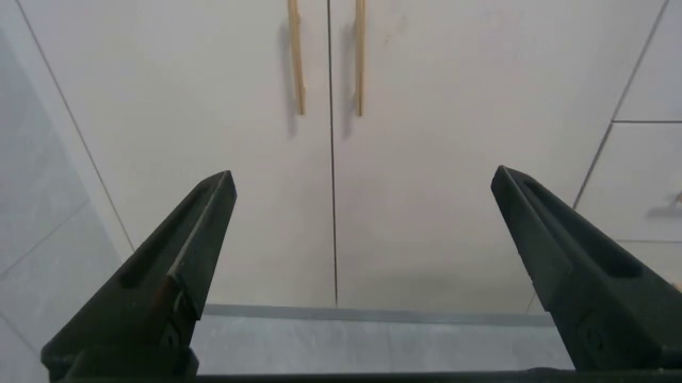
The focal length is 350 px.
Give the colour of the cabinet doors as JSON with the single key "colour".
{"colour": "white"}
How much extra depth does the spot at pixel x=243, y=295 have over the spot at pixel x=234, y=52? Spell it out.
twenty-eight centimetres
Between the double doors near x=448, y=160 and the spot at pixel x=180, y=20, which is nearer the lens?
the spot at pixel x=180, y=20
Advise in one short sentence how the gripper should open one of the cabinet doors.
Grip one of the vertical bar handles near the middle and pull the door gently outwards.
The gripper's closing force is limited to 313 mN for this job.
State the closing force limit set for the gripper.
313 mN
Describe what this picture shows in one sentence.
Two dark gripper fingers point towards a closed pair of white cabinet doors with slim vertical handles, above a grey floor.
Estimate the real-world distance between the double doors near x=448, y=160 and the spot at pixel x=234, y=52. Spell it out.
thirty-five centimetres
